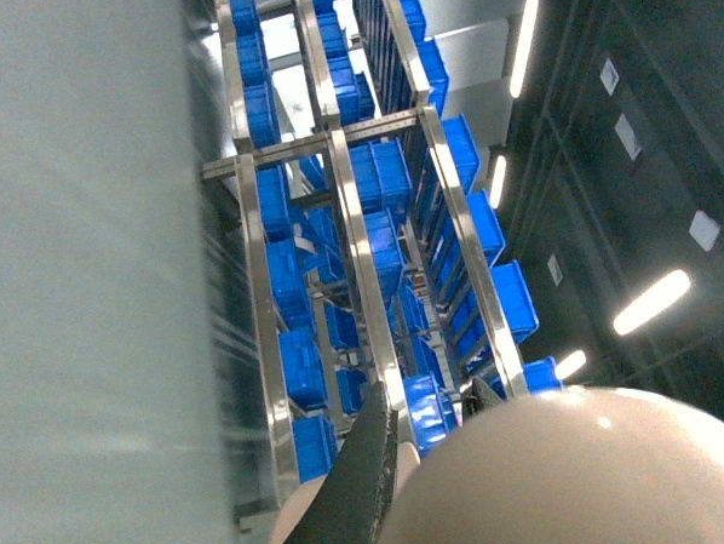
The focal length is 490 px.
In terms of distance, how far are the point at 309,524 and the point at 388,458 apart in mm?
21

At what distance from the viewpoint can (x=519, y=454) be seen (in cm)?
7.2

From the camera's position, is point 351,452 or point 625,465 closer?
point 625,465

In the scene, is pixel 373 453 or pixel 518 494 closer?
pixel 518 494

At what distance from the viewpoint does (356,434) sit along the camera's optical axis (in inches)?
3.54

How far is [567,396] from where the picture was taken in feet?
0.266

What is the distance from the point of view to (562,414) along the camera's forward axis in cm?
7.6

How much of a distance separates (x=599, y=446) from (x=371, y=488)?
0.118 ft

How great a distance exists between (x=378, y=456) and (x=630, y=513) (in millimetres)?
41

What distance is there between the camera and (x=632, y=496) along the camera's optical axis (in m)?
0.062

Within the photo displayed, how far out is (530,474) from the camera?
6.8 centimetres

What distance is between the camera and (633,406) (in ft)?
0.246

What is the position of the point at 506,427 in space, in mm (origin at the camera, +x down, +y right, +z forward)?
(25, 24, 78)

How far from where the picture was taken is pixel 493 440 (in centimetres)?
7.7

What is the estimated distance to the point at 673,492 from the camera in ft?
0.202

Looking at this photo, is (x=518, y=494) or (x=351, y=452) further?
(x=351, y=452)

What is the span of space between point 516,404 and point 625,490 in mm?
23

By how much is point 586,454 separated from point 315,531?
0.134 feet

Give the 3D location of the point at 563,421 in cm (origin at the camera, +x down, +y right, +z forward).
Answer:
(2.4, 3.2, 7.5)

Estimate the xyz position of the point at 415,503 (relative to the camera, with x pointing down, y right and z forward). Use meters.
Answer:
(0.036, 0.008, 0.074)
